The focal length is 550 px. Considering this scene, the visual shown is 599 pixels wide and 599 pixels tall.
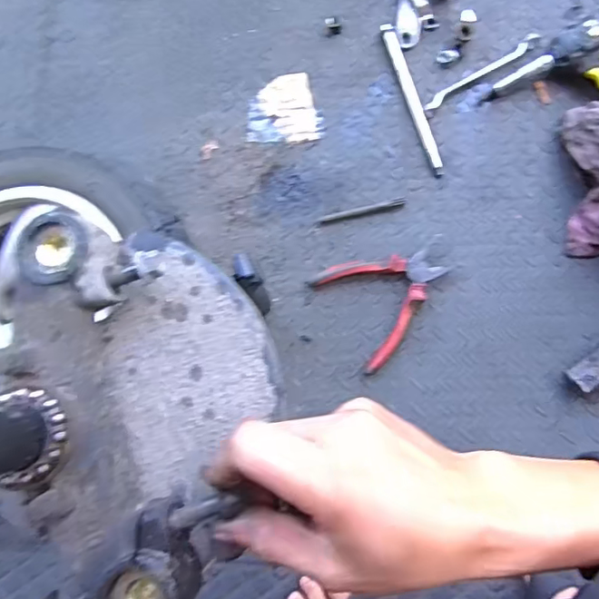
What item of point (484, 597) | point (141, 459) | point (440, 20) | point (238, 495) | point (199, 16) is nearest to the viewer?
point (238, 495)

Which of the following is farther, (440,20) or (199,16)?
(199,16)

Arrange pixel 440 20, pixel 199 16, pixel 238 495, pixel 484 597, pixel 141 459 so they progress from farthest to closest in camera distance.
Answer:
1. pixel 199 16
2. pixel 440 20
3. pixel 484 597
4. pixel 141 459
5. pixel 238 495

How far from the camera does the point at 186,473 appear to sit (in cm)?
33.9

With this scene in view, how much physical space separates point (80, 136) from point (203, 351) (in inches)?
22.44

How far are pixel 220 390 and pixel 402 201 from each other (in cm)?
45.0

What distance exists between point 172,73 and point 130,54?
0.072 meters

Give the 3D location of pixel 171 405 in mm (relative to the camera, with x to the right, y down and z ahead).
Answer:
(-72, 59, 345)

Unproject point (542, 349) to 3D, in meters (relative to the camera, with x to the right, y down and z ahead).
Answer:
(0.302, 0.060, 0.664)

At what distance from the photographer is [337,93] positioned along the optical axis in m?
0.736

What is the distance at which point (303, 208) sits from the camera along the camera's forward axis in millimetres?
741

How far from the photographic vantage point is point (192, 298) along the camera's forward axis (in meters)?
0.351

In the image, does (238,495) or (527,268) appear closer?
(238,495)

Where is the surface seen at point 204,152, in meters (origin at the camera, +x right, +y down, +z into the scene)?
(-0.128, -0.207, 0.766)

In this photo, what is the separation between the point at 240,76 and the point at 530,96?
15.95 inches

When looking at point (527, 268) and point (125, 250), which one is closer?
point (125, 250)

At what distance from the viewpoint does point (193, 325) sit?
348mm

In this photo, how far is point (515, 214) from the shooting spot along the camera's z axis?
2.236 feet

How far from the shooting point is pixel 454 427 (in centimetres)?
67.9

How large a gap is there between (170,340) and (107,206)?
15.16 inches

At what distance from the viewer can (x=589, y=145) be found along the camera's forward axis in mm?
616

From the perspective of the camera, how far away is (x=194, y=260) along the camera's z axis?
0.356 meters

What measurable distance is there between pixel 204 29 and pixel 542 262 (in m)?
0.572
